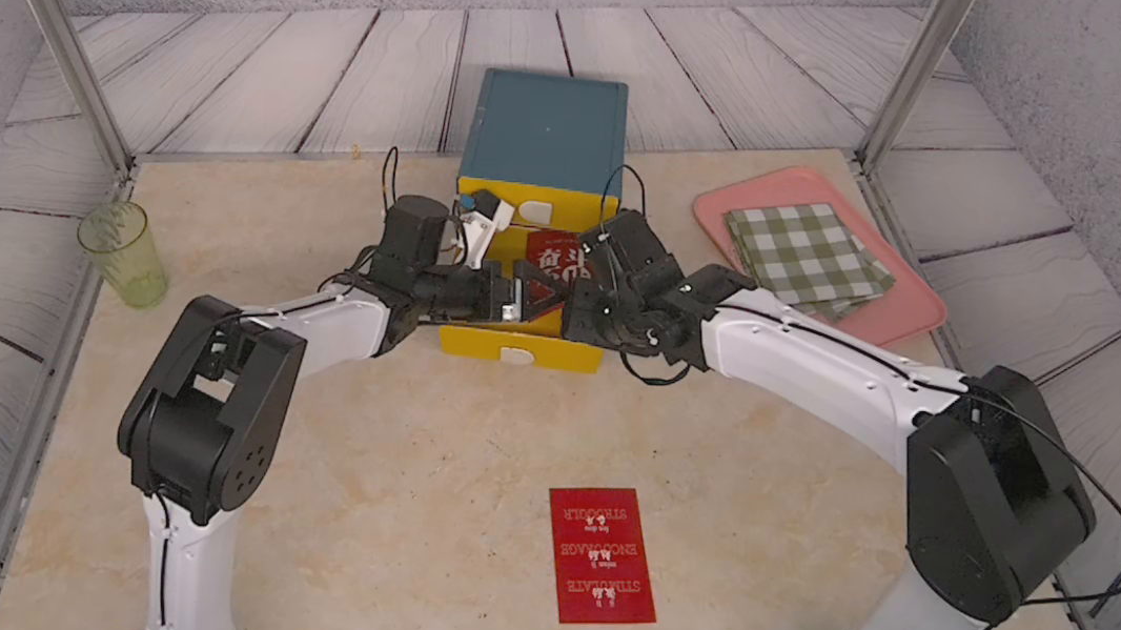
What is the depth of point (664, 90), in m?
1.186
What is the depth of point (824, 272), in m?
1.072
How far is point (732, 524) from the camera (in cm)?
87.3
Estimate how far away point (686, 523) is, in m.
0.876
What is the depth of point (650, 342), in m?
0.664
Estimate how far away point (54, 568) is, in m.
0.846
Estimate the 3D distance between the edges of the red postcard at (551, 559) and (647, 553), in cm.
10.3
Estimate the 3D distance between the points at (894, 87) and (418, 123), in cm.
70.4
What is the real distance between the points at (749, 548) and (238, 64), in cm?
90.3
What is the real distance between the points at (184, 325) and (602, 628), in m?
0.540
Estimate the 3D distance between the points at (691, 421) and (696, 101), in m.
0.495
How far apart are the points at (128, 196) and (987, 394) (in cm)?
110.1
